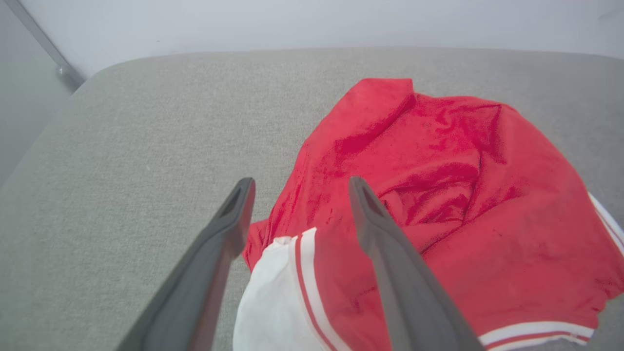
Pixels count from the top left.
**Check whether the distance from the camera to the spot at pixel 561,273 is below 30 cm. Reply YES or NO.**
YES

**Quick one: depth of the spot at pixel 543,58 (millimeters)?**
It's 398 mm away.

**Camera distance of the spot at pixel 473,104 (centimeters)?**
The camera is 26.0 cm from the spot at pixel 473,104.

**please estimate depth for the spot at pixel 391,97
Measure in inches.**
Roughly 10.1 in.

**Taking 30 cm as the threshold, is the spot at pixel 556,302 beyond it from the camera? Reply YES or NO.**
NO

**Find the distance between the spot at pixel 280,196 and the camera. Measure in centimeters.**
Somewhere near 22.1 cm.

